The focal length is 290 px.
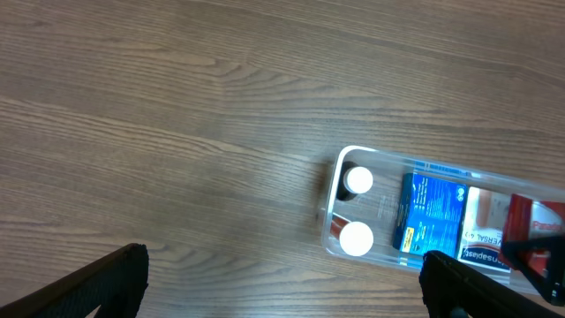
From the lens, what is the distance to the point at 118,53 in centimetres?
42.7

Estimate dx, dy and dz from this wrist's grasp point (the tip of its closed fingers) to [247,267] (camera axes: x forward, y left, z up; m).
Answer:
(0.319, 0.052, -0.122)

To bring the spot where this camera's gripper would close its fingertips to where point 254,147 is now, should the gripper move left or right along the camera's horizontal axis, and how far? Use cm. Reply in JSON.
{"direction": "left", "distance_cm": 4.3}

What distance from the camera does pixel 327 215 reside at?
0.33m

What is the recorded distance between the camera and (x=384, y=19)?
18.26 inches

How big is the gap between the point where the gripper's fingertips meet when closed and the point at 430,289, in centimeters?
4.8

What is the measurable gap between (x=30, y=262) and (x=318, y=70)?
1.629 feet

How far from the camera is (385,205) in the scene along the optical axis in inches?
17.05

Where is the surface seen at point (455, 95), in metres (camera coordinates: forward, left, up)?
(0.462, -0.278, 0.104)

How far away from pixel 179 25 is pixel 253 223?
321mm

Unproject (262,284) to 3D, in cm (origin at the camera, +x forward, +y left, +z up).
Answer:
(41.4, 3.1, -18.1)

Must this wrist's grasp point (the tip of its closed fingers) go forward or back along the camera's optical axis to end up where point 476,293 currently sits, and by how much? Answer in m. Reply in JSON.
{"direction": "back", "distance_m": 0.026}

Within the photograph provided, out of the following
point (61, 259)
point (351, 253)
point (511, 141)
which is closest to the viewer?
point (351, 253)

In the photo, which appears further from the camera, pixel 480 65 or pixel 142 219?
pixel 480 65

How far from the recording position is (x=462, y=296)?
2.93 inches

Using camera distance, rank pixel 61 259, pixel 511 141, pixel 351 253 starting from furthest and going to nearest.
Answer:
1. pixel 511 141
2. pixel 61 259
3. pixel 351 253

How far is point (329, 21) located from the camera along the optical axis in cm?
45.6

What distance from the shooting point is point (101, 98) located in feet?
1.38

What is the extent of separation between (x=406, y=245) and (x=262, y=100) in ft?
0.97

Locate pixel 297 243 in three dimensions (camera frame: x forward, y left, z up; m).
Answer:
(0.423, -0.019, -0.123)

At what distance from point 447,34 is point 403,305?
17.24 inches

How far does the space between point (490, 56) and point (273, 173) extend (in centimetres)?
41.1

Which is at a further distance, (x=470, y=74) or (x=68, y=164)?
(x=470, y=74)

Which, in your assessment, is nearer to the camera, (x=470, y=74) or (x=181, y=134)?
(x=181, y=134)

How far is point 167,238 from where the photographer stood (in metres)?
0.41

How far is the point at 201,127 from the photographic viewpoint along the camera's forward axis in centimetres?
42.7

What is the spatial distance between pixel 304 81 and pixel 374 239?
26.2 cm
